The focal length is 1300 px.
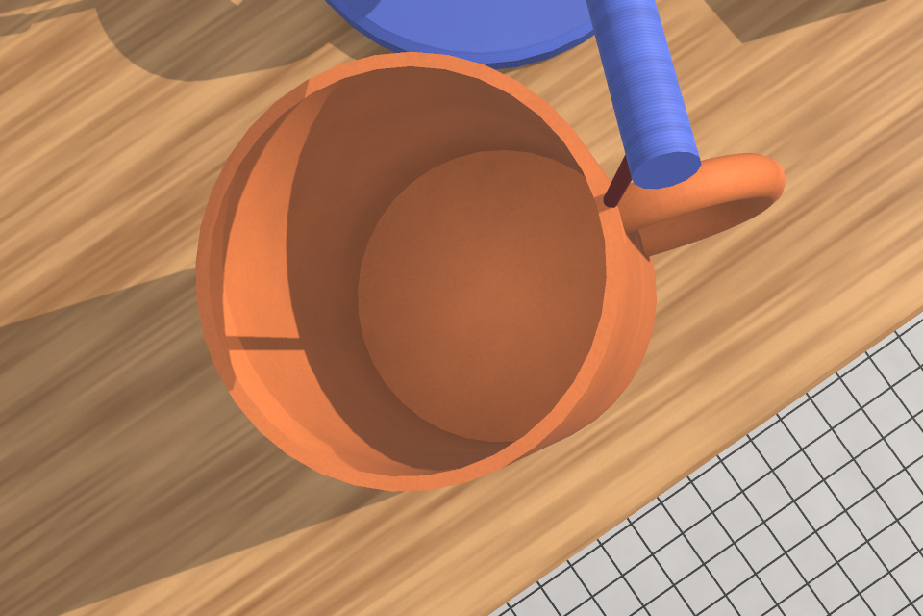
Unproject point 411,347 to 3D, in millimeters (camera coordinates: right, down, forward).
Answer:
(-15, 12, 376)

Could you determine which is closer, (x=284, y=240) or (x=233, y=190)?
(x=233, y=190)

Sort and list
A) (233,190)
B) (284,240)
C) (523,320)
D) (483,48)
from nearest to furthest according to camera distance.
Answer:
(233,190)
(284,240)
(523,320)
(483,48)

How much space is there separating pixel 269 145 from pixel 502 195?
0.351 feet

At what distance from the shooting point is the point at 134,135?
436 millimetres

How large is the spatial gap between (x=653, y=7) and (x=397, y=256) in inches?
7.47

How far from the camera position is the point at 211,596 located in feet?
1.38

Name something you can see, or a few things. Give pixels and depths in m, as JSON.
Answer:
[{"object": "mug", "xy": [436, 270], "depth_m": 0.375}]

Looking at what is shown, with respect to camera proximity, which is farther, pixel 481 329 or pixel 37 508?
pixel 37 508

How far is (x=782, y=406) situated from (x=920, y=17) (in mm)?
139

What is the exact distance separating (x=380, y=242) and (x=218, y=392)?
8.8cm

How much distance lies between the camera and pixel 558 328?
367 mm

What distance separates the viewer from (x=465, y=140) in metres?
0.35

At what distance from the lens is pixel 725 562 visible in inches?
52.77

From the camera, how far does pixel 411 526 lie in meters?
0.42

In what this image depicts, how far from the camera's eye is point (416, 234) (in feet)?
1.24

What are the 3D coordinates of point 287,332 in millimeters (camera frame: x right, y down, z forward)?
(-42, 6, 316)

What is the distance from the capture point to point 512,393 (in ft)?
1.21
